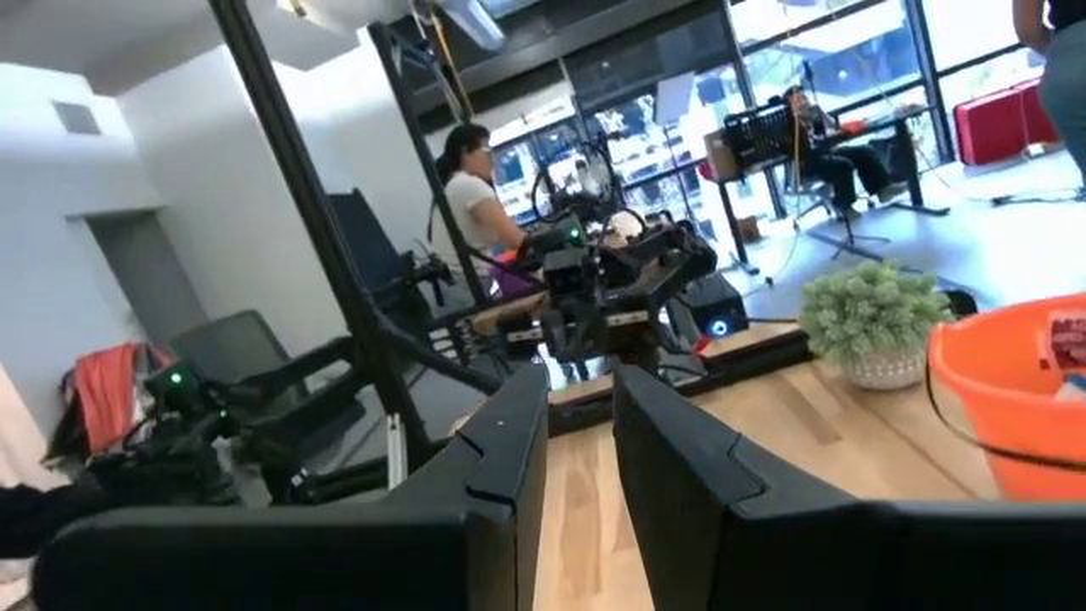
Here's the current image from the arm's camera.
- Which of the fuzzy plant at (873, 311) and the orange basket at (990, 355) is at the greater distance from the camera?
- The fuzzy plant, I'd say.
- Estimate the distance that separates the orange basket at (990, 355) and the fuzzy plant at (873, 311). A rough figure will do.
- That's roughly 16 cm.
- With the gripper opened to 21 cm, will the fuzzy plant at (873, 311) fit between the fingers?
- yes
